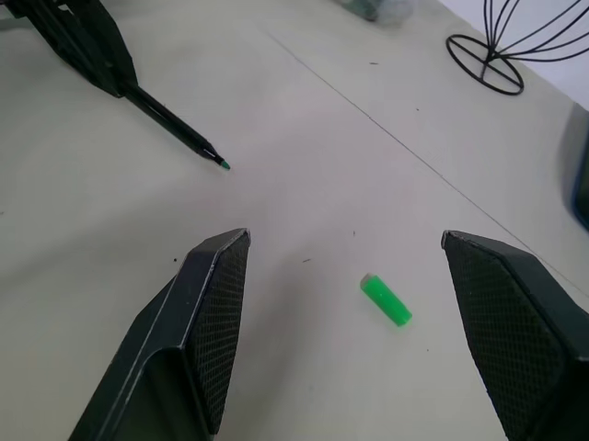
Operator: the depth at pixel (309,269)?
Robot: 0.228 m.
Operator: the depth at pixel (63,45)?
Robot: 0.240 m.
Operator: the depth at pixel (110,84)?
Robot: 0.240 m.
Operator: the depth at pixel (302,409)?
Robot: 0.171 m.
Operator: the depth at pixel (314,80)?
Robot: 0.360 m.
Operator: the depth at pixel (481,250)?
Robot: 0.080 m.
